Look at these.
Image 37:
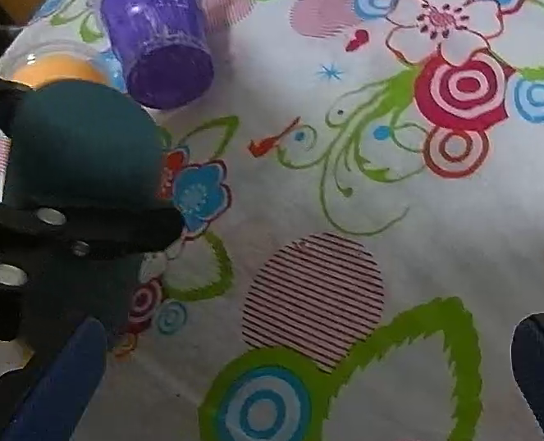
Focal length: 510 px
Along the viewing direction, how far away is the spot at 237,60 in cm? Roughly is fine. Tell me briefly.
Its depth is about 30 cm.
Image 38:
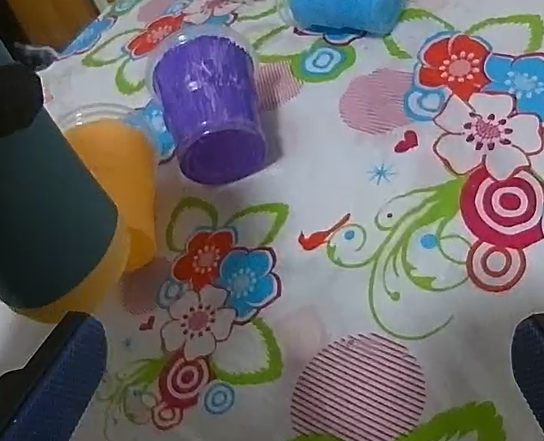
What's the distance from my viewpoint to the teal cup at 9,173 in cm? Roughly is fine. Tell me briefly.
I'd say 13 cm.
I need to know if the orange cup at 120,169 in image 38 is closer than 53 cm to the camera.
Yes
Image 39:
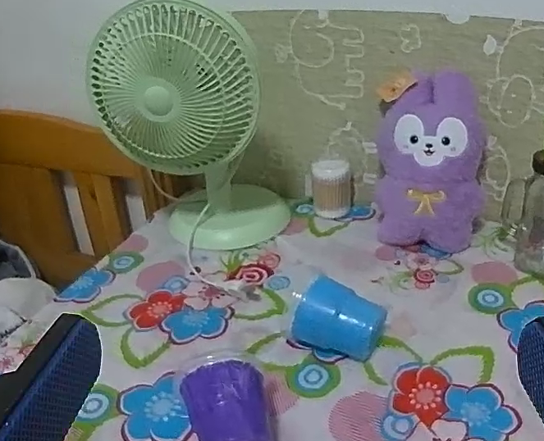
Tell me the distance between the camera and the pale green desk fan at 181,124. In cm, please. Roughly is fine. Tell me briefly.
Somewhere near 55 cm.
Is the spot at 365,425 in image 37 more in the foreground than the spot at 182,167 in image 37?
Yes
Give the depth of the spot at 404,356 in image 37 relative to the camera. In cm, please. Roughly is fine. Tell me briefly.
Maybe 17 cm.
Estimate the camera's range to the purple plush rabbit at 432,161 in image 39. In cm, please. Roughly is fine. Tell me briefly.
It's 58 cm away.
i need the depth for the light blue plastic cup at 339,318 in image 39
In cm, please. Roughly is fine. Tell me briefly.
The depth is 44 cm.
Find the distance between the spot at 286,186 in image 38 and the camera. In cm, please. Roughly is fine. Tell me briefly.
About 30 cm.
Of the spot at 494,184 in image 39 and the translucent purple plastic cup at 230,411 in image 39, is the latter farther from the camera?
No
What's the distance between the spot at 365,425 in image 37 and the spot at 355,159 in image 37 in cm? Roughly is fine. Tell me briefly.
It's about 12 cm.
